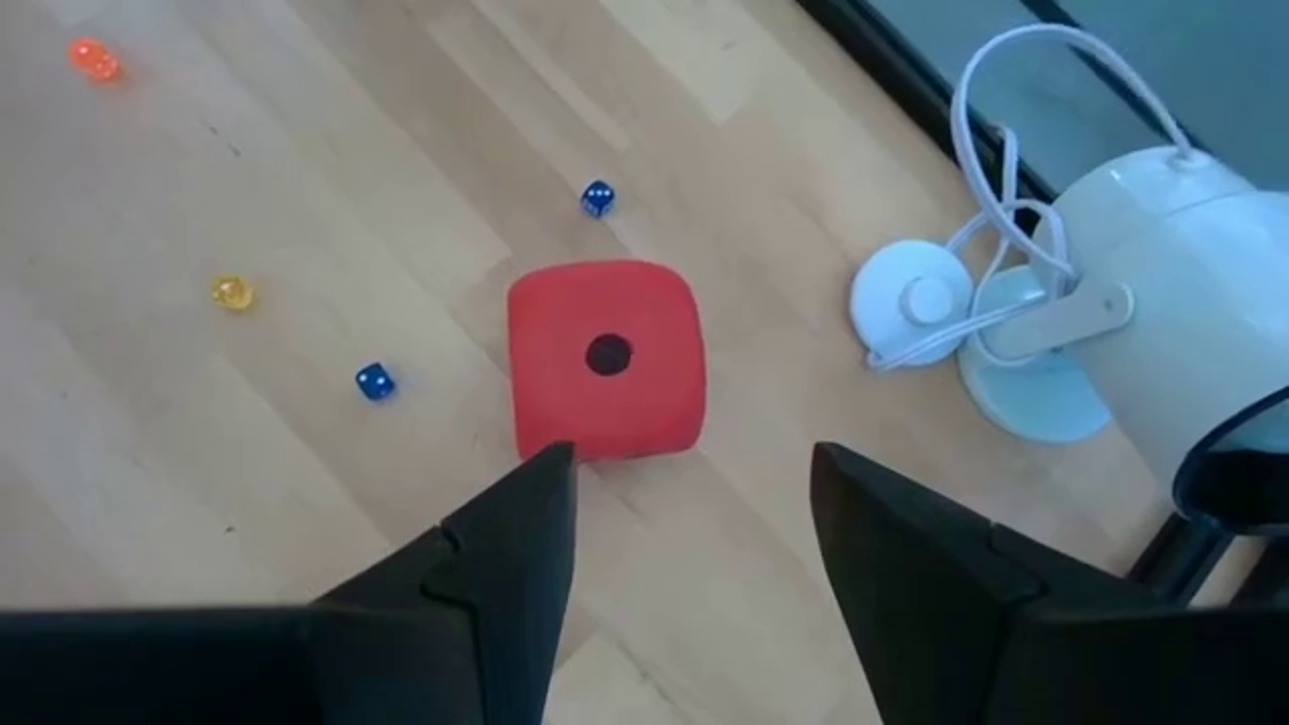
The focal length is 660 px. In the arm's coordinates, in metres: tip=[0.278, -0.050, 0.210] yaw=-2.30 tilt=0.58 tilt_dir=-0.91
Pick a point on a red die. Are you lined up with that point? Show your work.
Red die: pixel (603, 361)
Going straight down, the gripper lands at: (607, 490)
Gap right in the image ≈ -0.009 m
Gap up in the image ≈ 0.049 m
Image right, in the arm's axes = (cos(yaw), sin(yaw)) = (cos(-2.30), sin(-2.30)) = (-0.666, -0.746)
Image up, in the arm's axes = (-sin(yaw), cos(yaw)) = (0.746, -0.666)
Move = gap right × image right + gap up × image up = -0.009 × (-0.666, -0.746) + 0.049 × (0.746, -0.666) = (0.043, -0.026) m
Goal = tip + move = (0.278, -0.050) + (0.043, -0.026) = (0.321, -0.076) m
Distance to move = √(0.043² + (-0.026)²) = 0.050 m
Lined up (within 0.02 m)? 0.050 ≥ 0.02, so no
